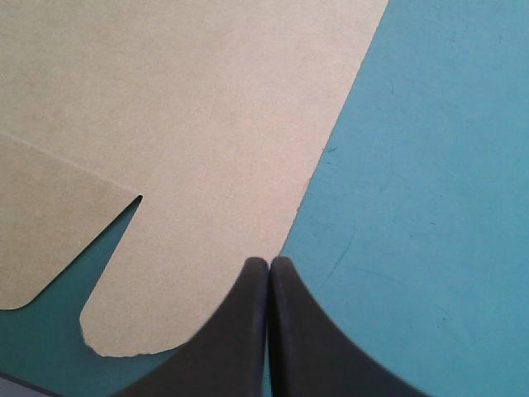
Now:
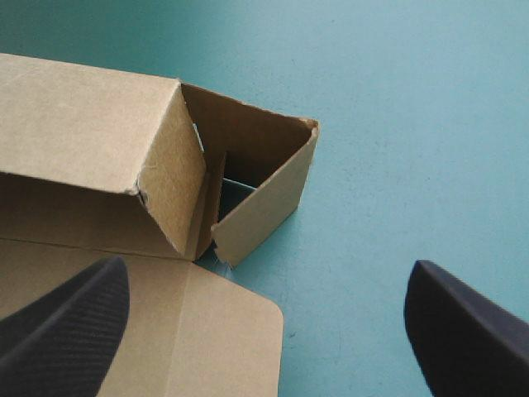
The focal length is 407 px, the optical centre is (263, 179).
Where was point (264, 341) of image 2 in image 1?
[295, 149]
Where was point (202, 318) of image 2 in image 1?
[220, 106]
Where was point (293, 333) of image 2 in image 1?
[334, 148]
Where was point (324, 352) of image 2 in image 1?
[368, 178]
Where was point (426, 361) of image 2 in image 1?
on the gripper
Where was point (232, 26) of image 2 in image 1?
out of view
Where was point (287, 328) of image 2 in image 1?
[325, 142]
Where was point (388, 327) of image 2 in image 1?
[454, 167]
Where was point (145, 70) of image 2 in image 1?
out of view
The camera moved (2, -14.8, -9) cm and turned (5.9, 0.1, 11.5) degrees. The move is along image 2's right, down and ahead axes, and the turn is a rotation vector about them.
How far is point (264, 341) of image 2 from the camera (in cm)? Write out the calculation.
In image 1: (295, 149)
Lens distortion: small
With the camera's turn undone = (295, 149) rotated by (-5.9, -0.1, -11.5) degrees = (292, 185)
Disparity in y = 185 - 341 = -156 px
Pixels from centre = 185 - 179 = 6 px
Depth = (focal length · move down - pixels from centre · move ahead) / disparity = (407 · (-14.8) - 6 · (-9)) / (-156) = (-6023.6 - (-54)) / (-156) = -5969.6 / (-156) = 38.3 cm
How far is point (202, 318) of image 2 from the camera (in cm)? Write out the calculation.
In image 1: (220, 106)
Lens distortion: small
With the camera's turn undone = (220, 106) rotated by (-5.9, -0.1, -11.5) degrees = (210, 158)
Disparity in y = 158 - 318 = -160 px
Pixels from centre = 158 - 179 = -21 px
Depth = (focal length · move down - pixels from centre · move ahead) / disparity = (407 · (-14.8) - (-21) · (-9)) / (-160) = (-6023.6 - 189) / (-160) = -6212.6 / (-160) = 38.8 cm
